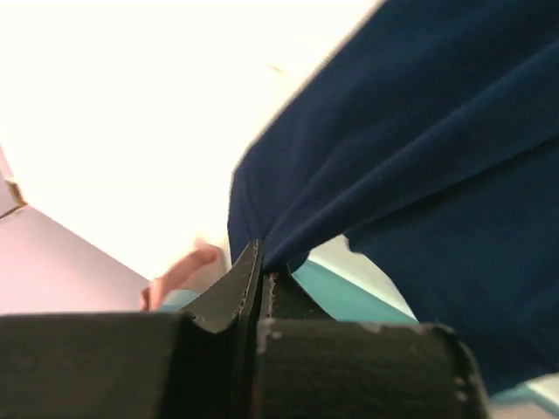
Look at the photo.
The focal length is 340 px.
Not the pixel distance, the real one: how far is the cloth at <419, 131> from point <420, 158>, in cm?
1.2
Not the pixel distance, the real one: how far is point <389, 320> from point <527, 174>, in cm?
13.1
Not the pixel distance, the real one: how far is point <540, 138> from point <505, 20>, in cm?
4.7
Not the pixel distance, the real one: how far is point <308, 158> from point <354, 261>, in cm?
9.0
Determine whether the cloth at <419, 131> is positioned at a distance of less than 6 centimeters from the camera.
No.
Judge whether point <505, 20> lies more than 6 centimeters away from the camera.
Yes.
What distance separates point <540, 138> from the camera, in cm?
13.1
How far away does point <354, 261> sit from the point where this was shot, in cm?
22.2
